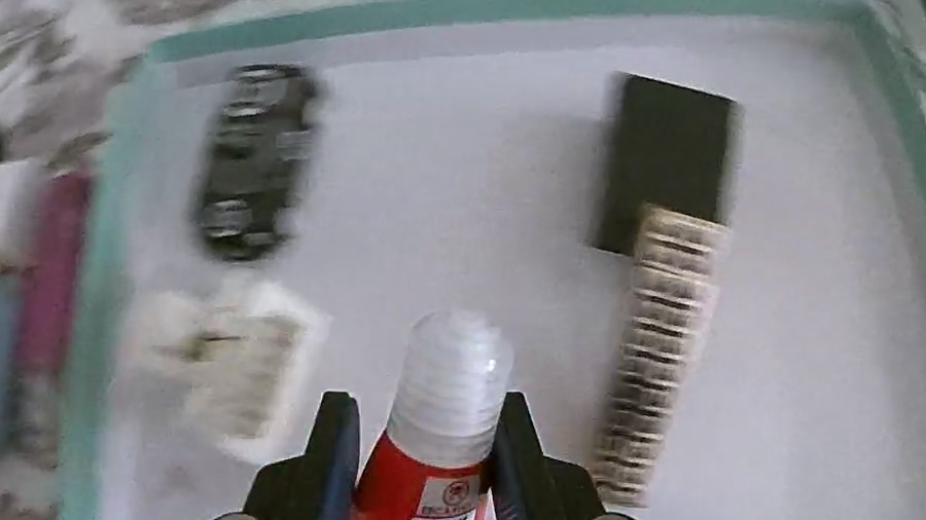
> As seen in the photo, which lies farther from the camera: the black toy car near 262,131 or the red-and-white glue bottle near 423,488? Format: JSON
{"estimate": "black toy car"}
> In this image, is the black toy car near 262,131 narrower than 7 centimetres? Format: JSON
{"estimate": true}
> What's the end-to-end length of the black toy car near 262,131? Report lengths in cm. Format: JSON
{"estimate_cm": 6.8}
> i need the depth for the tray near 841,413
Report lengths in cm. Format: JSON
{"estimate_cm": 16.6}
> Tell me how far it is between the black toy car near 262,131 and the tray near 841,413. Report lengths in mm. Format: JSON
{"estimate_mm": 210}
